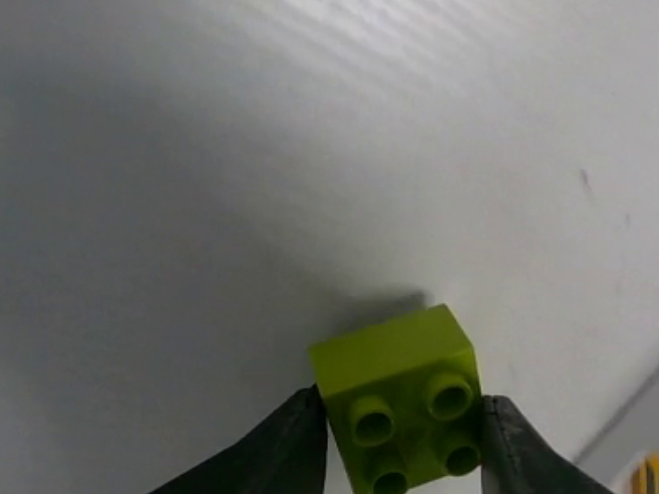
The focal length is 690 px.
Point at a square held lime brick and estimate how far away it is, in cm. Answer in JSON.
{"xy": [400, 394], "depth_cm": 13.4}
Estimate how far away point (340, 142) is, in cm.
13.1
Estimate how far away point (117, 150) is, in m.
0.12
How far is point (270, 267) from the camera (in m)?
0.14
